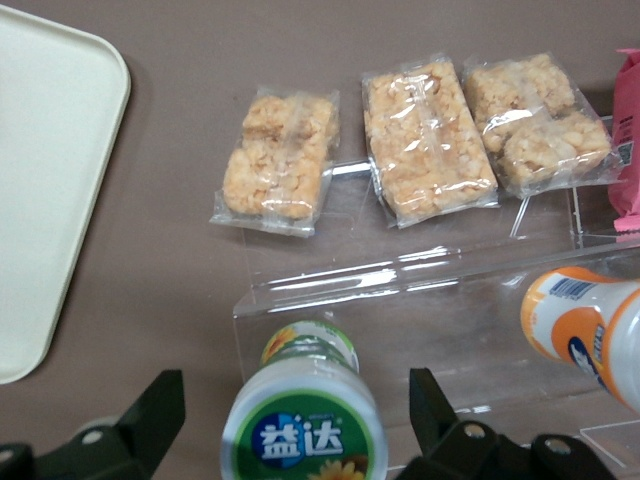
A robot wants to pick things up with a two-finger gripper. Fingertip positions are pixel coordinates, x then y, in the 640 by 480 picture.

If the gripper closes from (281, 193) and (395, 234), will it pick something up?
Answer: No

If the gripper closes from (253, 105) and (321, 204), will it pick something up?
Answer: No

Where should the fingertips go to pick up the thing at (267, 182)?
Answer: [[225, 138], [350, 166]]

